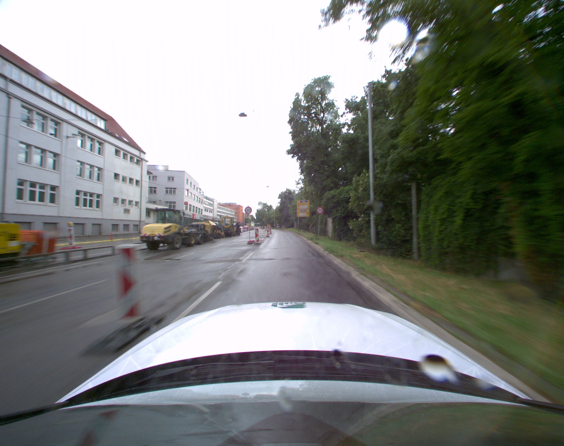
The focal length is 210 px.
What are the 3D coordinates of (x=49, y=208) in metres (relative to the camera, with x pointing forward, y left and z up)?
(23.50, 26.37, 1.41)

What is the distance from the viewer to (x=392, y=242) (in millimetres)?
13358

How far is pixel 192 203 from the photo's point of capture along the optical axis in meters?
69.0

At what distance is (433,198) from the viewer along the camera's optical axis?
970 centimetres

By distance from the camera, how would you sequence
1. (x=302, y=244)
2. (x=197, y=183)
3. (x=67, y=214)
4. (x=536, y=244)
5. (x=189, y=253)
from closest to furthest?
(x=536, y=244), (x=189, y=253), (x=302, y=244), (x=67, y=214), (x=197, y=183)

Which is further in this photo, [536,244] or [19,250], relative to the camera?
[19,250]

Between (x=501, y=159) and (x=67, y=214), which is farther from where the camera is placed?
(x=67, y=214)

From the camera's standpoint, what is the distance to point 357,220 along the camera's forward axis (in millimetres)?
14684

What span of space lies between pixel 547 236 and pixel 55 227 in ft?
125

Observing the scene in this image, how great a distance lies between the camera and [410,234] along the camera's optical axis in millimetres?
12453

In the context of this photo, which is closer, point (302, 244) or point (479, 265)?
point (479, 265)

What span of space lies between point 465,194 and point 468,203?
0.41 meters

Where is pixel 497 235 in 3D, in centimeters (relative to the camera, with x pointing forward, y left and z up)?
(751, -755, -50)

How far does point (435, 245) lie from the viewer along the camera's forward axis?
944cm

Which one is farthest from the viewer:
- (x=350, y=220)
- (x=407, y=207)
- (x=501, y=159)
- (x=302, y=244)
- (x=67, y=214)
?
(x=67, y=214)

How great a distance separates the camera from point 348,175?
22545mm

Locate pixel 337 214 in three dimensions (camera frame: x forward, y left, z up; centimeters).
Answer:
(1695, -412, 58)

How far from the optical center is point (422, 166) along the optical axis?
11.2 metres

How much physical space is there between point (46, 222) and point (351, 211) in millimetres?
32456

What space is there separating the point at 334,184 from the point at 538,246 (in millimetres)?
23141

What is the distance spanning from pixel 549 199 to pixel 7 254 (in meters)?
15.9

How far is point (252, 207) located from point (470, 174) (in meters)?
13.3

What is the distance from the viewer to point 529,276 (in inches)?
218
